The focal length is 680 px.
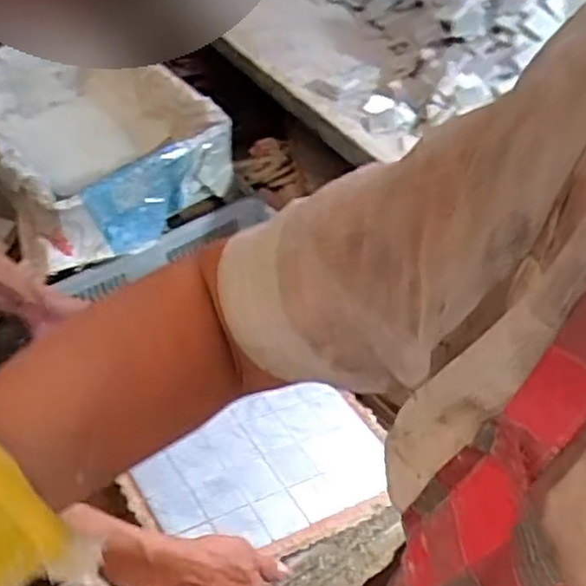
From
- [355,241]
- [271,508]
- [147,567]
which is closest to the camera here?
[355,241]

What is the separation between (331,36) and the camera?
5.460ft

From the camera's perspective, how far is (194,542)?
0.594 m

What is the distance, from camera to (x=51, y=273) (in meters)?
1.318

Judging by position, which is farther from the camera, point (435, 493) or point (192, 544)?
point (192, 544)

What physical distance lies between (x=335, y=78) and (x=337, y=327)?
48.04 inches

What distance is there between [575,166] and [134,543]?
0.459 m

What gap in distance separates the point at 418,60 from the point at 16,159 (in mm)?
801

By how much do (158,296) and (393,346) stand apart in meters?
0.110

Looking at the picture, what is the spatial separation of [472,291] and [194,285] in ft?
0.420

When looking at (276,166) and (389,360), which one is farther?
(276,166)

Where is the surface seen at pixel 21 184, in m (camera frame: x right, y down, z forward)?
(-0.520, -0.207, 1.291)

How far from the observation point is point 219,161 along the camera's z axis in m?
1.436

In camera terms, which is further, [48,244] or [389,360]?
[48,244]

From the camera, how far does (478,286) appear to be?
258 millimetres

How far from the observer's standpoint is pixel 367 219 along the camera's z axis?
279 mm

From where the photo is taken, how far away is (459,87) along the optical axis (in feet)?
4.278

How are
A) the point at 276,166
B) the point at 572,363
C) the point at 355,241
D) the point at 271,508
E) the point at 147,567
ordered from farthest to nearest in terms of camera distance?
the point at 276,166 > the point at 271,508 > the point at 147,567 > the point at 355,241 > the point at 572,363

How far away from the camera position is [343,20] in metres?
1.757

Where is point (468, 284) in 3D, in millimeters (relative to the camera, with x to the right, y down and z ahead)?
(63, -2, 257)

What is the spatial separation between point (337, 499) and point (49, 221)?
78.3 cm

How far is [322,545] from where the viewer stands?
2.460ft

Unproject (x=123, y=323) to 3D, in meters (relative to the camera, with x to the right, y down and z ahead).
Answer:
(-0.078, 0.014, 0.309)
